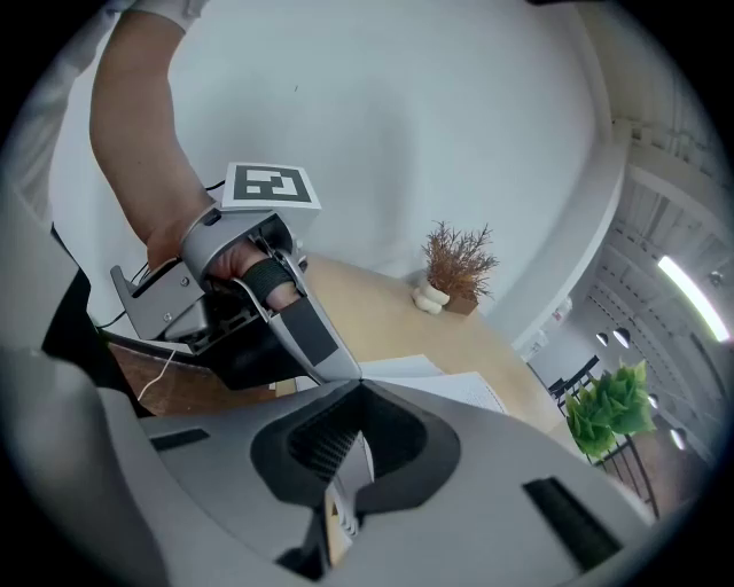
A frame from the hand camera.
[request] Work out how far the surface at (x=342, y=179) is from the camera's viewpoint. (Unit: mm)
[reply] Approximately 413 millimeters.
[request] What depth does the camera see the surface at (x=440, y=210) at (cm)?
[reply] Its depth is about 54.6 centimeters.
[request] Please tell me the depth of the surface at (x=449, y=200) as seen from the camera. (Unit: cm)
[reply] That's 52.7 centimeters.
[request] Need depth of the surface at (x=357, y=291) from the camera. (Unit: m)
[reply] Roughly 0.437 meters.
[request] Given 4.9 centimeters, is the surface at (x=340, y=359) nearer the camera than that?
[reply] no
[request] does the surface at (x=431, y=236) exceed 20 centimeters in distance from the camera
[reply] yes
